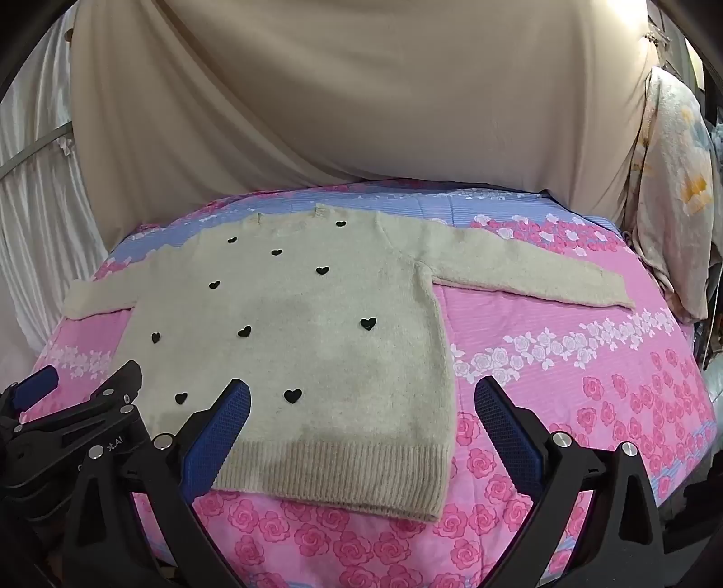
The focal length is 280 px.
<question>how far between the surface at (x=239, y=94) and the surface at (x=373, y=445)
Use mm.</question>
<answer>707 millimetres</answer>
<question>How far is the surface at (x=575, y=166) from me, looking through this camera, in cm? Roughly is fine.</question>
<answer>46 centimetres</answer>
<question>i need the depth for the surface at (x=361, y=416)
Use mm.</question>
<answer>268 millimetres</answer>
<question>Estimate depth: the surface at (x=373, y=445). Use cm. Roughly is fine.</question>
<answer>25 centimetres</answer>
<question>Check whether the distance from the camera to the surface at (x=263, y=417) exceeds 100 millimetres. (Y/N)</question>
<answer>Y</answer>
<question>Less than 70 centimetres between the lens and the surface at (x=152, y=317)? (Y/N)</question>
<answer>Y</answer>
